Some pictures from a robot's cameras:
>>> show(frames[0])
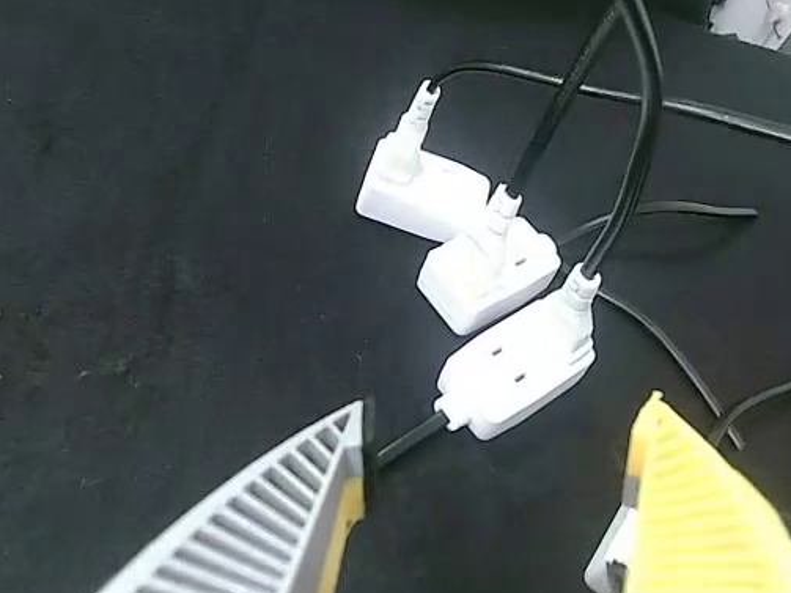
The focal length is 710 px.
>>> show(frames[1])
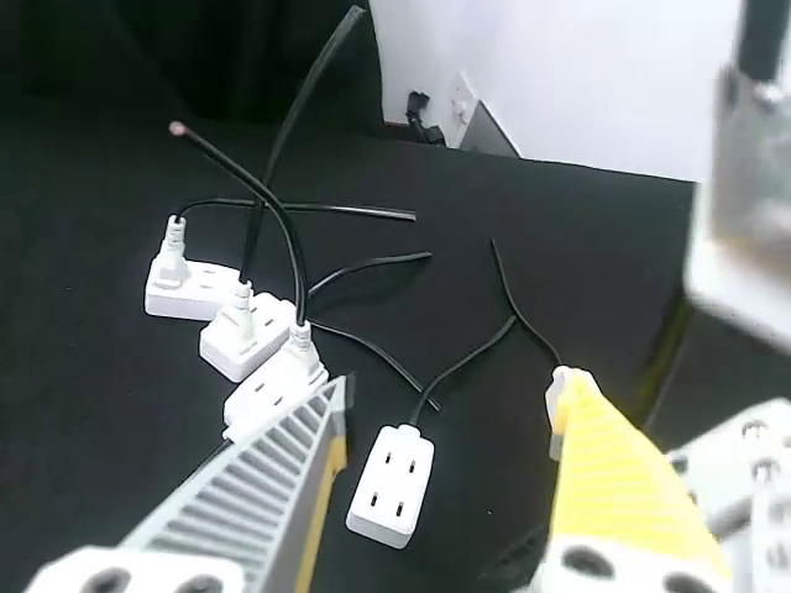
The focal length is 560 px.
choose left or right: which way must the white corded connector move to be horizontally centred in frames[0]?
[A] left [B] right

A

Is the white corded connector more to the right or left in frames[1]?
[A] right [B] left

B

